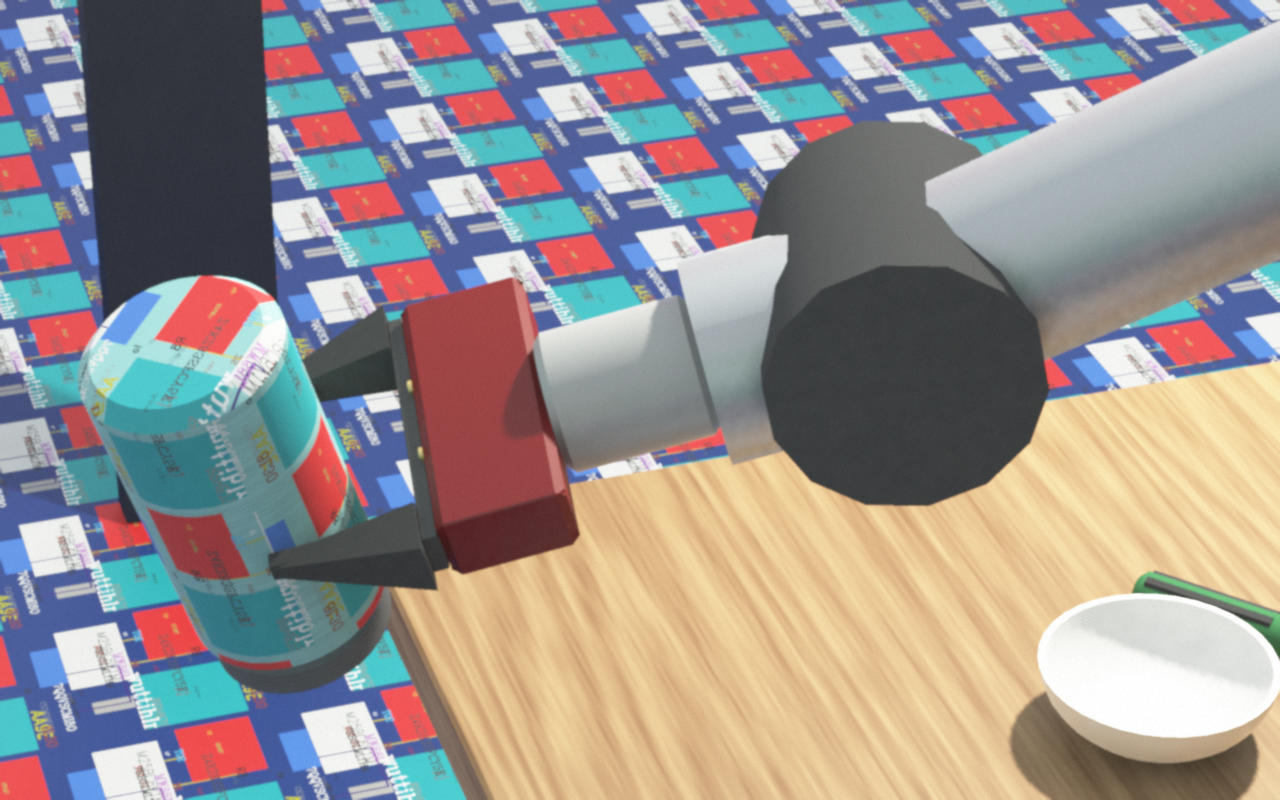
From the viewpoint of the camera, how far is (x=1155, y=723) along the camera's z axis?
1.457m

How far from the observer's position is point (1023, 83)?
3.590 metres

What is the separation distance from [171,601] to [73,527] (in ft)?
0.468

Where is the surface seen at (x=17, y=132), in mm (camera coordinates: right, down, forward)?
(-635, -273, 3471)

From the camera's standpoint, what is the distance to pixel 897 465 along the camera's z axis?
1.176m

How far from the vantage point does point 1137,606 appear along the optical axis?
4.885ft

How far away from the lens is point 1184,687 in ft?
4.855

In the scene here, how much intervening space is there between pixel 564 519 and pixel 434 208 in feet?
7.190

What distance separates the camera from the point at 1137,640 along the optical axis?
149.1cm

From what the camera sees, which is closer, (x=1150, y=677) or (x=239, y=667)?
(x=239, y=667)

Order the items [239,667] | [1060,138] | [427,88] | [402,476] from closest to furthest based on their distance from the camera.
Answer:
1. [1060,138]
2. [239,667]
3. [402,476]
4. [427,88]

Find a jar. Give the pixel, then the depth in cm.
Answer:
(232,476), 115.8 cm

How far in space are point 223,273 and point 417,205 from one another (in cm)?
59.9

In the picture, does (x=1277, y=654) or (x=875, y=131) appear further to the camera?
(x=1277, y=654)

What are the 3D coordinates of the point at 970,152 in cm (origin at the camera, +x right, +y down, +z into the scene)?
(11.9, -8.9, 122.3)

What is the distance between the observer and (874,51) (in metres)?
3.652

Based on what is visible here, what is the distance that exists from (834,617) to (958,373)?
388 mm

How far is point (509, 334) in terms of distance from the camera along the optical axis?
1.219m
